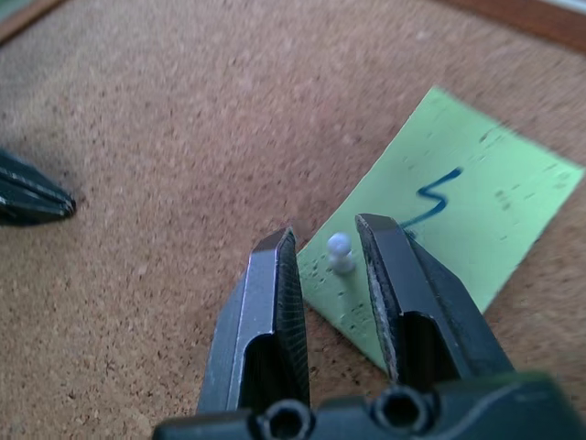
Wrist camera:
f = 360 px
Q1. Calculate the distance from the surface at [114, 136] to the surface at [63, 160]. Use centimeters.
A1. 2.4 cm.

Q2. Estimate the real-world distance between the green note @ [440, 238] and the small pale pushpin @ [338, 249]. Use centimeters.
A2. 3.5 cm.

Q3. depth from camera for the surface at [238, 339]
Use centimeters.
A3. 6.5 cm.

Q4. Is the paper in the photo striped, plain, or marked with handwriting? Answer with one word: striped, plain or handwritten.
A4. Handwritten

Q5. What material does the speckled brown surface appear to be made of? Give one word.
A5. Cork

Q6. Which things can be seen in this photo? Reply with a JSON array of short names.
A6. ["gripper jaws", "green note", "pushpin", "brown board", "dark pointed object"]

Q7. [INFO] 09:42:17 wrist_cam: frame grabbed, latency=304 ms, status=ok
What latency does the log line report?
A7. The log line reports a latency of 304 ms.

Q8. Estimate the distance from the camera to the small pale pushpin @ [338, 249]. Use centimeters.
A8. 11.6 cm.

